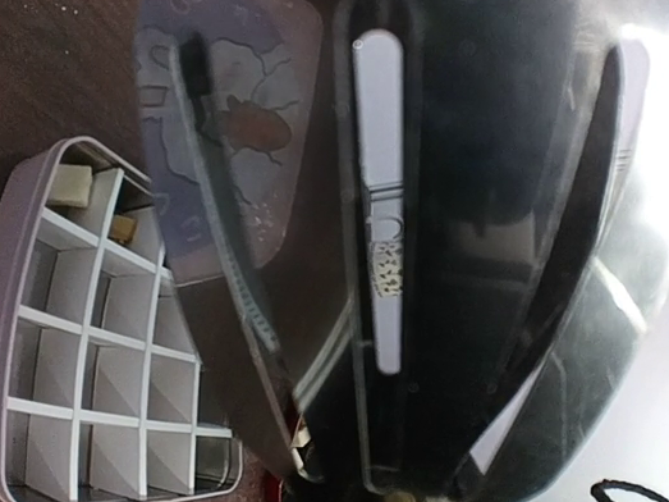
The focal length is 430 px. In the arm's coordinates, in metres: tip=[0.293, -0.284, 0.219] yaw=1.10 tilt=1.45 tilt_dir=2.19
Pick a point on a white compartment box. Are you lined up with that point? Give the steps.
White compartment box: pixel (132, 436)
Spot straight below the gripper: (26, 416)
Gap right in the image ≈ 0.070 m
Gap up in the image ≈ 0.012 m (measured parallel to the ground, though from here the point appears below the landing spot)
Image right, in the arm's axes = (cos(yaw), sin(yaw)) = (cos(1.10), sin(1.10)) = (0.454, 0.891)
Image up, in the arm's axes = (-sin(yaw), cos(yaw)) = (-0.891, 0.454)
Move = gap right × image right + gap up × image up = 0.070 × (0.454, 0.891) + 0.012 × (-0.891, 0.454) = (0.021, 0.068) m
Goal = tip + move = (0.293, -0.284) + (0.021, 0.068) = (0.314, -0.216) m
Distance to move = √(0.021² + 0.068²) = 0.071 m
Lined up (within 0.02 m)? 0.071 ≥ 0.02, so no
